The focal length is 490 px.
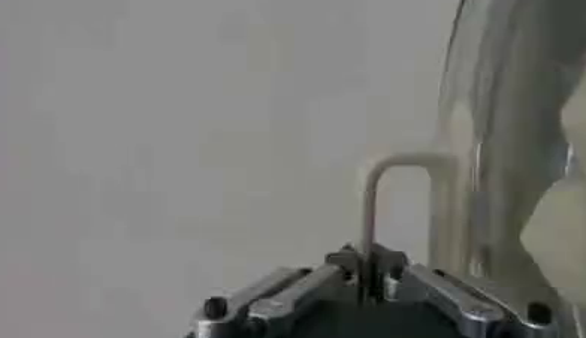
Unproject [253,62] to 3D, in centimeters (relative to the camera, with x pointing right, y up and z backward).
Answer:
(-3.8, 10.7, -49.2)

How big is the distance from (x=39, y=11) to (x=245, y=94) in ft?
0.719

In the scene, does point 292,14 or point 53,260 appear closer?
point 292,14

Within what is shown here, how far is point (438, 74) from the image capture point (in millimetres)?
481

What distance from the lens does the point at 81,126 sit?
0.517m

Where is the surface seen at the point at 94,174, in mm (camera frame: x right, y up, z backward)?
(-200, -4, -524)

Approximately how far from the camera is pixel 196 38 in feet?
1.618

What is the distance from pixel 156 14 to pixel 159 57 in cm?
4.3

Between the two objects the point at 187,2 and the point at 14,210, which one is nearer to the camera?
the point at 187,2

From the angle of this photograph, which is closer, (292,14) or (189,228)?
(292,14)

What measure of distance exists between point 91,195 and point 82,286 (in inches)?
3.84

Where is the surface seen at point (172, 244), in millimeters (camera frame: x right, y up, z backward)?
(-122, -77, -532)

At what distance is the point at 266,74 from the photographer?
0.493m

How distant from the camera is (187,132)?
0.511 meters

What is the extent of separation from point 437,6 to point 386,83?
0.298ft

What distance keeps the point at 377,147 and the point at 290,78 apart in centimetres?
11.3

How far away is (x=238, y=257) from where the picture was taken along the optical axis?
1.745ft

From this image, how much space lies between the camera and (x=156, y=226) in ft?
1.736

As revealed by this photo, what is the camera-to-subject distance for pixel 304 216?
520 millimetres

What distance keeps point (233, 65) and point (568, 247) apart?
0.350 m

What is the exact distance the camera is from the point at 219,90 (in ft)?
1.642
